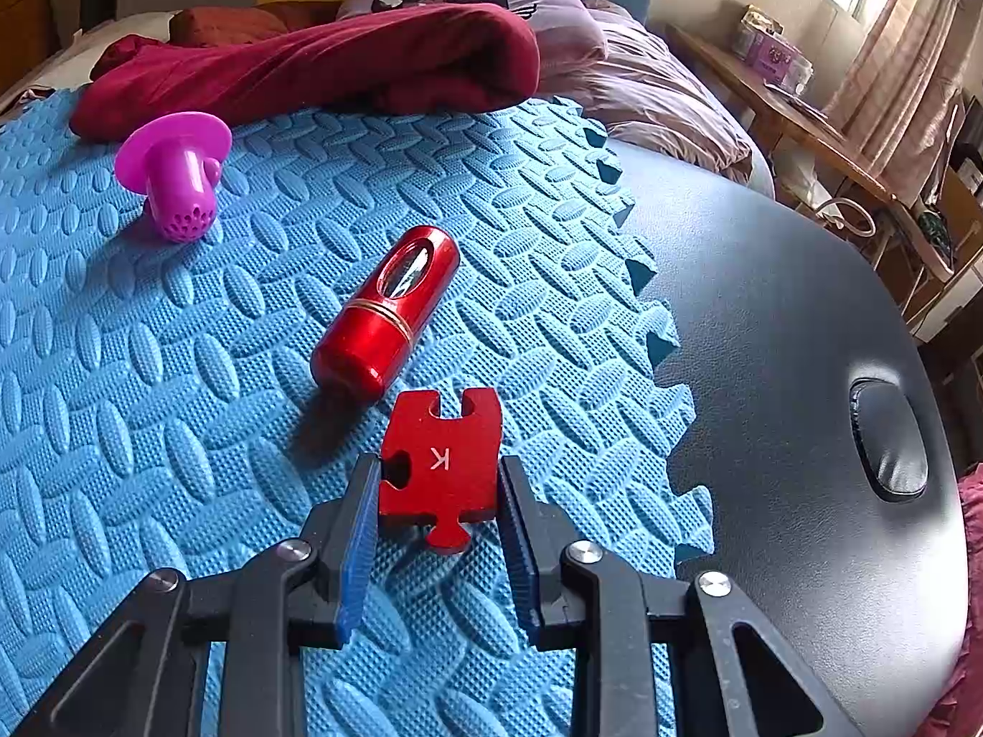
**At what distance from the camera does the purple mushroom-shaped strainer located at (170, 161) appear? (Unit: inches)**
5.8in

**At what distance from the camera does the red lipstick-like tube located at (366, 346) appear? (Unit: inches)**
5.0in

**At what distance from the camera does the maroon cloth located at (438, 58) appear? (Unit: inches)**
8.1in

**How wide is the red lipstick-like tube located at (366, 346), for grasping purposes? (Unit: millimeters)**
24mm

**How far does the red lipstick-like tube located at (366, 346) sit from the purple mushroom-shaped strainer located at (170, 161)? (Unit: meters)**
0.122m

